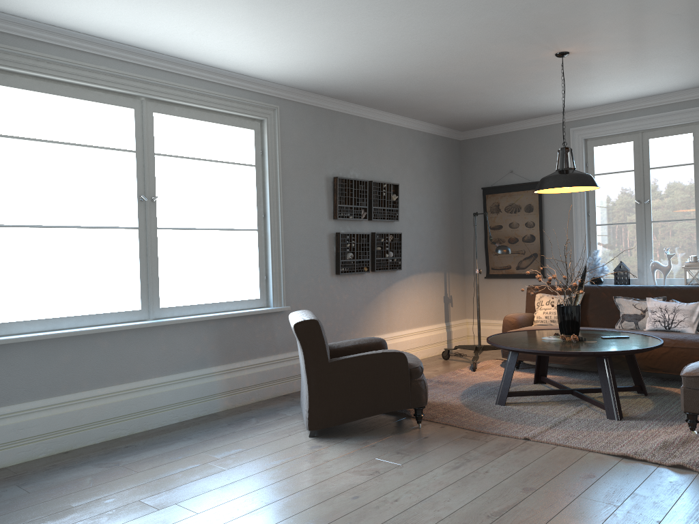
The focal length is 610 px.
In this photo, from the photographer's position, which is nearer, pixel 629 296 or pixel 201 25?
pixel 201 25

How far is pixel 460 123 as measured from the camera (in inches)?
283

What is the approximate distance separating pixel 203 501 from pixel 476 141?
5831 mm

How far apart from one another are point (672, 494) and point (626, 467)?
376 mm

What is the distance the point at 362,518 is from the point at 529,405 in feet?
7.47

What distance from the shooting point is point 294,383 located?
17.8 ft

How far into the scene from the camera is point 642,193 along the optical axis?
21.0ft

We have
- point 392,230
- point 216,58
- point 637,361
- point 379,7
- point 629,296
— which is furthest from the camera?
point 392,230

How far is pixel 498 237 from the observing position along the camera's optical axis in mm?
7415

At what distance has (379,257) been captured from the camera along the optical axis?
6367 millimetres

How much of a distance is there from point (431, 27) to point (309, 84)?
155cm

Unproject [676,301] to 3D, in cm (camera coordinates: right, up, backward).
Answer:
(297, -39, -551)

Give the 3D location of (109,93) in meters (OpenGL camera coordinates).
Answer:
(-1.70, 1.17, -4.30)

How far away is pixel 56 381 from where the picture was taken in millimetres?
3914

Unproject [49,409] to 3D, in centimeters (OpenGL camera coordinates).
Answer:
(-191, -97, -386)

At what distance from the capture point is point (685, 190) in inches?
241

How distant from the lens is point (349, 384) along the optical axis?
13.2 ft

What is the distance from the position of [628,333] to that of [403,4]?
3180 mm

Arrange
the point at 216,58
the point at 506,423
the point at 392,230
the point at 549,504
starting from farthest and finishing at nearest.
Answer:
the point at 392,230
the point at 216,58
the point at 506,423
the point at 549,504

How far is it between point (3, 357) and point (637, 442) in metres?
3.89

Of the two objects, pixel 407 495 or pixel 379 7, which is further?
pixel 379 7

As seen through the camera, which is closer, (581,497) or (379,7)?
(581,497)

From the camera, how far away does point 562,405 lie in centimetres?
459
